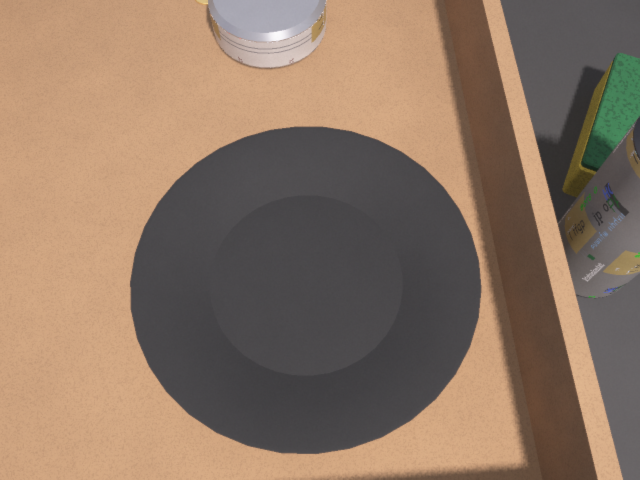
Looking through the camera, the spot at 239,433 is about 0.330 meters away.
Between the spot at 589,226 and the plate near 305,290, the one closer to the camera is the spot at 589,226.
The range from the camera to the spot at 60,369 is 0.363 meters.
